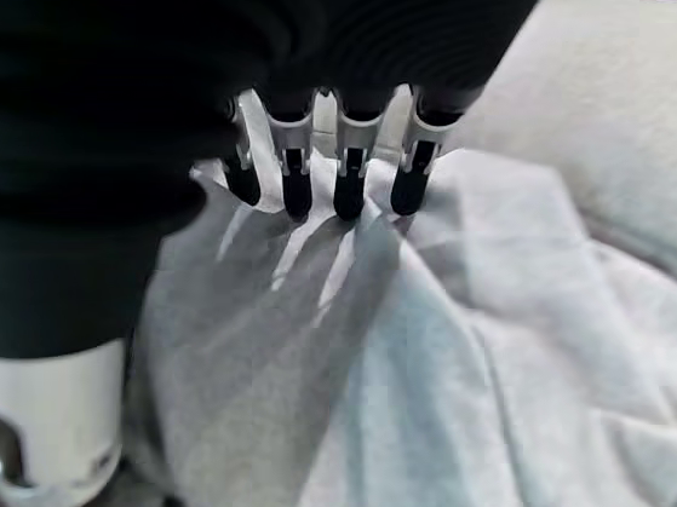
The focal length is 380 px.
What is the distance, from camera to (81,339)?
0.202ft

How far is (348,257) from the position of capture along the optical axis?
0.488ft

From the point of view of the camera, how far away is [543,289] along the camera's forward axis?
0.457ft

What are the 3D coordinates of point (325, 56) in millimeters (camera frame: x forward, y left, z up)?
(71, 3, 36)

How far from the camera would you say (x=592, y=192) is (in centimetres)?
18.1

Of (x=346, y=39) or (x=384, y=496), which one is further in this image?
(x=384, y=496)

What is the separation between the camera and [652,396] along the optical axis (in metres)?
0.113

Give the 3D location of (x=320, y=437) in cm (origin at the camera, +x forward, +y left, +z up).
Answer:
(10.8, 0.5, -5.3)

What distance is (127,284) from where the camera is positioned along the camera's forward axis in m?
0.061

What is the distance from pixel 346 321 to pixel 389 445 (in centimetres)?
4.1

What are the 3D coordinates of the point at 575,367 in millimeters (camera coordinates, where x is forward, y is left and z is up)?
(122, -73, -35)

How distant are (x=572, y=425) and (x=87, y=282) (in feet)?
0.412

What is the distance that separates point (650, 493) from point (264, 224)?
147 millimetres

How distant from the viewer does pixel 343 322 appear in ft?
0.429

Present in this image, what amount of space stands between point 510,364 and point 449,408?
2.9 centimetres

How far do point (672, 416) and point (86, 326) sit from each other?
14.8 cm

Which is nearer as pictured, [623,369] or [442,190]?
[623,369]

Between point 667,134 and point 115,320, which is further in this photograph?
point 667,134

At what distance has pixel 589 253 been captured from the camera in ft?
0.489

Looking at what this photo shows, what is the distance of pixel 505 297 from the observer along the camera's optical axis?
141mm

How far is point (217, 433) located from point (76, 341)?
59 millimetres

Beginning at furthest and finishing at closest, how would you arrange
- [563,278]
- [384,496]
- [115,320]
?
[563,278] > [384,496] > [115,320]

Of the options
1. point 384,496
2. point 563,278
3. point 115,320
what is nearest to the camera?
point 115,320
